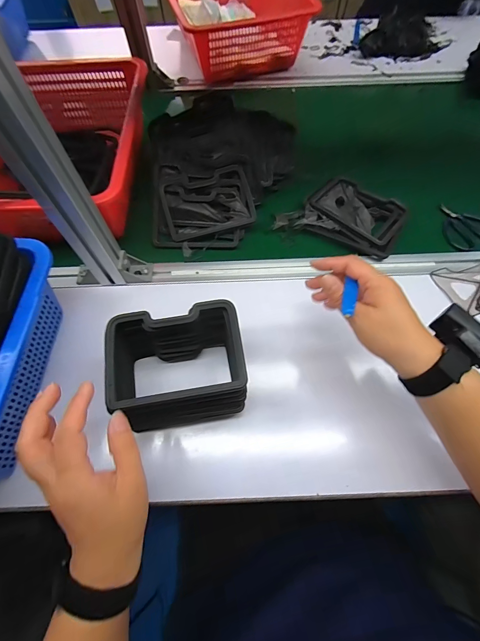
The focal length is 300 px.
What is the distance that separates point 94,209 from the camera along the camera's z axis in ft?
1.251

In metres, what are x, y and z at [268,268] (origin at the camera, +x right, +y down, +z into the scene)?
(0.046, -0.084, 0.486)

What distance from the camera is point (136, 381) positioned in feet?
1.364

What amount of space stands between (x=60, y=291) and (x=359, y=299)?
0.411 m

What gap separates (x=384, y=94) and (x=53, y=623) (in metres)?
1.361

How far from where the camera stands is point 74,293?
458 mm

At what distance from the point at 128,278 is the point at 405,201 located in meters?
1.030

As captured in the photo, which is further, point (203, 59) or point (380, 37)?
point (380, 37)

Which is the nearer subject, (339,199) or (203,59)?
(339,199)

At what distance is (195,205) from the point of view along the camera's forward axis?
52.5cm

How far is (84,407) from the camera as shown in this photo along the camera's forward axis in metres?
0.245

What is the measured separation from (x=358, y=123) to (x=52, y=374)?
1247 millimetres

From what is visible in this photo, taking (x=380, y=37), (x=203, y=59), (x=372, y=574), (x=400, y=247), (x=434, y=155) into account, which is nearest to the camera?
(x=372, y=574)

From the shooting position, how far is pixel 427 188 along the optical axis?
973 millimetres

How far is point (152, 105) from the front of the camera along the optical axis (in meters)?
0.717

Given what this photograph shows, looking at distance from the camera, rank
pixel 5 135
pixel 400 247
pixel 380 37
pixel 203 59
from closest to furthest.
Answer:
pixel 5 135
pixel 203 59
pixel 380 37
pixel 400 247

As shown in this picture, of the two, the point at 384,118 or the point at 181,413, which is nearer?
the point at 181,413

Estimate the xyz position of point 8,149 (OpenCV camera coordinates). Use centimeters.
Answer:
(-21.6, -16.0, 28.2)

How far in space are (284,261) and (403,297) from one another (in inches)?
8.17

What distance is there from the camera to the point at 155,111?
0.728m

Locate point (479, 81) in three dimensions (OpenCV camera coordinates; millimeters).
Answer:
(550, -546, 693)

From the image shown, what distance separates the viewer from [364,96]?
102.8 centimetres

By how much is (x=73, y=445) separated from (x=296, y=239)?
431 mm
